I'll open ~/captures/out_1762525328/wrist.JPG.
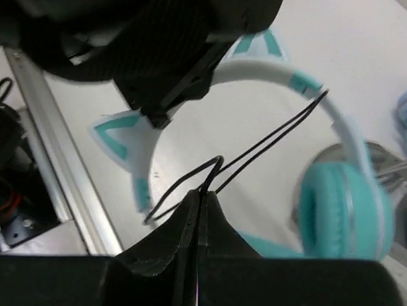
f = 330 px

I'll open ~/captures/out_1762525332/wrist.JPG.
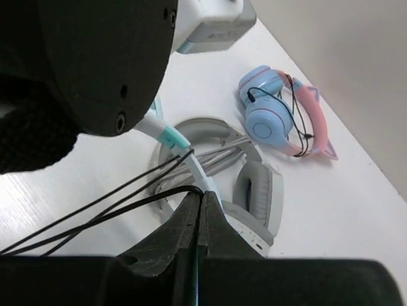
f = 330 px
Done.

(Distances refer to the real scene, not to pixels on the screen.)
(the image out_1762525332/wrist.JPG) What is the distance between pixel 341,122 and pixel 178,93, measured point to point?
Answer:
Pixel 341,122 and pixel 178,93 are 15.3 in apart.
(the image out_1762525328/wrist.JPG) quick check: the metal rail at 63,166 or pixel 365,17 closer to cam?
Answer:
The nearer to the camera, of the metal rail at 63,166 and pixel 365,17, is the metal rail at 63,166.
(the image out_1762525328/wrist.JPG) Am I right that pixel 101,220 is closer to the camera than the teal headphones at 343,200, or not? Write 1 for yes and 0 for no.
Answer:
0
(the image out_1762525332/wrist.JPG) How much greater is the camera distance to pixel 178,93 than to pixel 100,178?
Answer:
The depth of pixel 178,93 exceeds that of pixel 100,178 by 4.7 in.
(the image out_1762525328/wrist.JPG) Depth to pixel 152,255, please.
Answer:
From the lens, pixel 152,255 is about 3.0 in away.
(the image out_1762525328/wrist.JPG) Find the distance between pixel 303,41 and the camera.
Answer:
Pixel 303,41 has a depth from the camera of 24.3 in.
